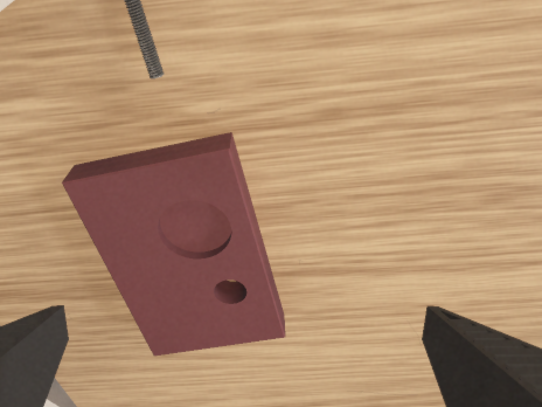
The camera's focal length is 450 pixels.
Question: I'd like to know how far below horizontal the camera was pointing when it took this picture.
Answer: 55 deg

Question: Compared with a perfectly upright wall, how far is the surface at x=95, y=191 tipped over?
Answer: 90 deg

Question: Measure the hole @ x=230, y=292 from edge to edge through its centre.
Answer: 1.1 cm

